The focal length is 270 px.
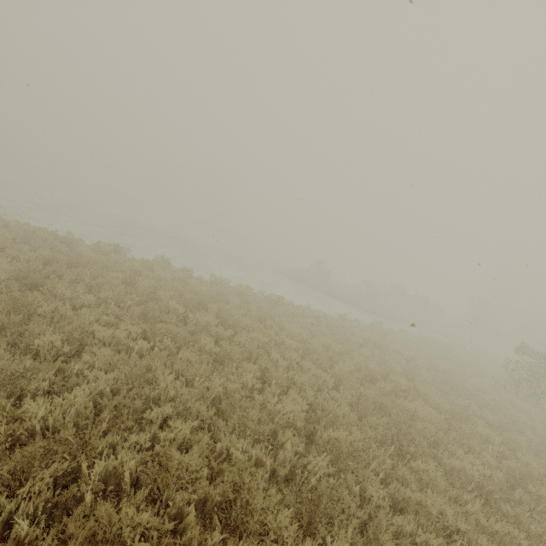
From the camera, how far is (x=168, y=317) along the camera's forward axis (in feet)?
26.4

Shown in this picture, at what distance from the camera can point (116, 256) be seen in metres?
11.8

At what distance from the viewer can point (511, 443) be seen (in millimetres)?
7746

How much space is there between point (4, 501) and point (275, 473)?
323 centimetres

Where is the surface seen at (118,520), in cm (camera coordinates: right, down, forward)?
(-148, 238, 262)

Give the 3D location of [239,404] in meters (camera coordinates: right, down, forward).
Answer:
(-0.62, 2.43, 5.04)

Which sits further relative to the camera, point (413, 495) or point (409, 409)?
point (409, 409)

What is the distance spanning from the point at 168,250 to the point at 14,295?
15.4 m

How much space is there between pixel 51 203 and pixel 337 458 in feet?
90.2

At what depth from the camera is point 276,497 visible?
384 cm

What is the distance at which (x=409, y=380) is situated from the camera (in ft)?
33.0

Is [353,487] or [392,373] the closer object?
[353,487]

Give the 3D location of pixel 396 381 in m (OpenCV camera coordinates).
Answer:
(3.99, 3.52, 8.84)

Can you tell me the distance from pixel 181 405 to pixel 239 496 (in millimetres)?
1635

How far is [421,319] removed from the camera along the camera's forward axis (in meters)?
31.5

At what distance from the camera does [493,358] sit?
2108 cm

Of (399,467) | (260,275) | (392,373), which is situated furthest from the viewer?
(260,275)

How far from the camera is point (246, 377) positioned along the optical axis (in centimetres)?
608

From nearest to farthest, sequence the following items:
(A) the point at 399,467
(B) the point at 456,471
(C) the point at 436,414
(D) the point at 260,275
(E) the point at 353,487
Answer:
(E) the point at 353,487
(A) the point at 399,467
(B) the point at 456,471
(C) the point at 436,414
(D) the point at 260,275

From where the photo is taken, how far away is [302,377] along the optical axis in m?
6.74
